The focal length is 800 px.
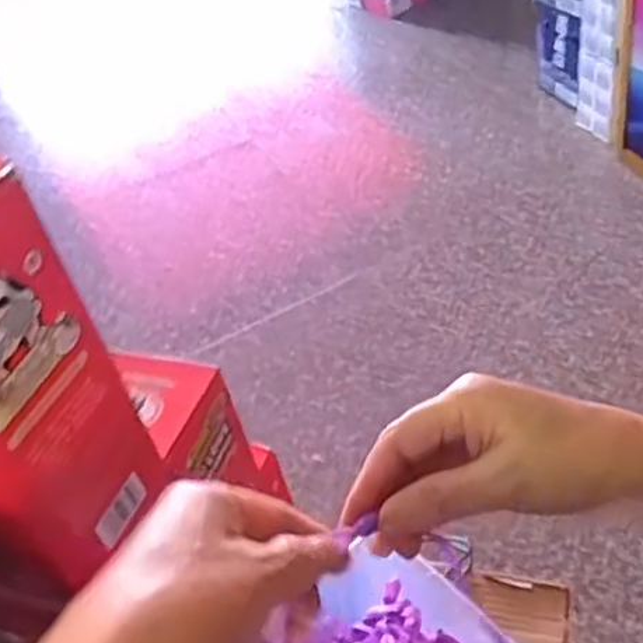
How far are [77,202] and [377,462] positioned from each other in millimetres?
1820

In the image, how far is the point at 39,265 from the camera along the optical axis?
443 mm

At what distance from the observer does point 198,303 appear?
1.73 metres

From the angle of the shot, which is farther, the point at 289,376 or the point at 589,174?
the point at 589,174

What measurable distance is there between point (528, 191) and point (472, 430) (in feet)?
5.10

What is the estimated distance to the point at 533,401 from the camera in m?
0.34

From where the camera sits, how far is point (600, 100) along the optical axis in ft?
6.12

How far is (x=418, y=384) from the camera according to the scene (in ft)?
4.64

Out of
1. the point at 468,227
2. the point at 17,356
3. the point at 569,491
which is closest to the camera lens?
the point at 569,491

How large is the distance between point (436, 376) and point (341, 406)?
0.18m

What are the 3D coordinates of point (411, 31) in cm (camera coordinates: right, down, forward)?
(29.9, -97.4, 260.0)

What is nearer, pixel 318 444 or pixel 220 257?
pixel 318 444

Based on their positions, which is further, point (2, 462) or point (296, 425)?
point (296, 425)

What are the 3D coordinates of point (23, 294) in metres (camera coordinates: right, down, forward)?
(-0.155, -0.015, 0.440)

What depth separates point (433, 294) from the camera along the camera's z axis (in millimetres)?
1588

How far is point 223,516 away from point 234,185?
5.905 ft

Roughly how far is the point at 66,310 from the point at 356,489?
0.702 ft

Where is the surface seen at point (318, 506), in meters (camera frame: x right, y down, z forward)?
(-0.001, 0.290, 1.298)

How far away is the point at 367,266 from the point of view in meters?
1.69

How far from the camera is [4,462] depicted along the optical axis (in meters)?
0.45

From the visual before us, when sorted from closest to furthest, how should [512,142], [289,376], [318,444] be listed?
[318,444] → [289,376] → [512,142]

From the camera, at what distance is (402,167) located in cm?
192.9

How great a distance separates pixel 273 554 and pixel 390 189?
1627 mm
